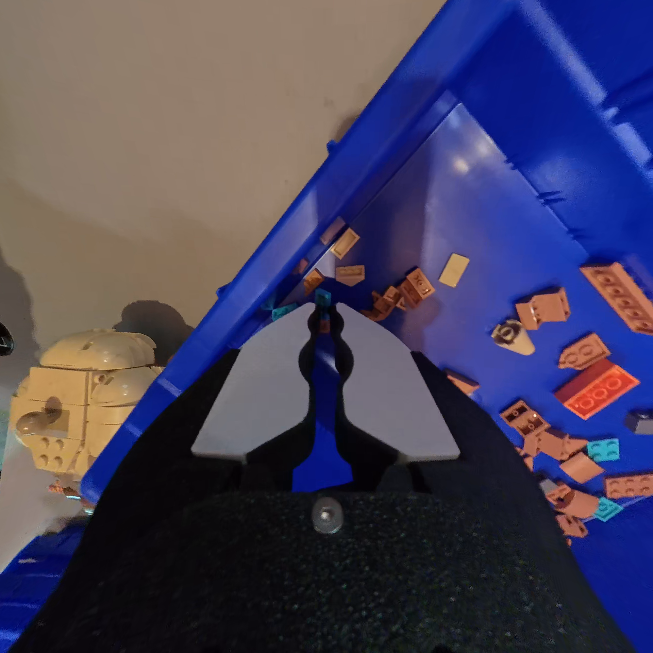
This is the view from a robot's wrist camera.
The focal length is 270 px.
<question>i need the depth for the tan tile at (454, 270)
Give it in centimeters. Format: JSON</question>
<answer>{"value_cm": 14.5}</answer>
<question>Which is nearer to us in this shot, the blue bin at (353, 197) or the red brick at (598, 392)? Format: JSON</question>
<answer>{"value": "blue bin"}</answer>
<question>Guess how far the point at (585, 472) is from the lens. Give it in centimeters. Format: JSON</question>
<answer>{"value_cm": 17.2}</answer>
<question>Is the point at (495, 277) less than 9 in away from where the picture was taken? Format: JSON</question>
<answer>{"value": true}</answer>
